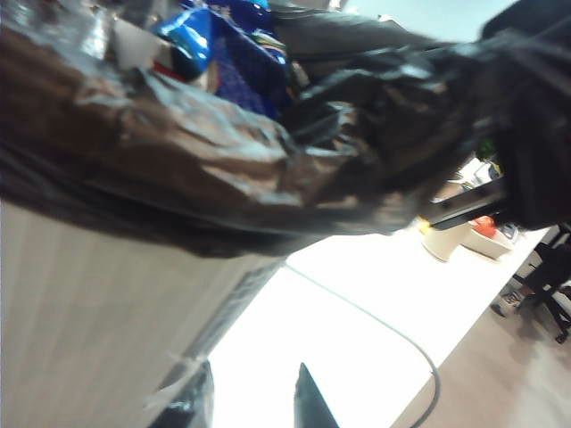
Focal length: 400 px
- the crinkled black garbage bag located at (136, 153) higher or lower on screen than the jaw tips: higher
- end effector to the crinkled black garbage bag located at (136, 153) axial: 24 millimetres
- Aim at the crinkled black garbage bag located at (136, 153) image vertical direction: up
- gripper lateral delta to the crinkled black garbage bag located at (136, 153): left 27 millimetres
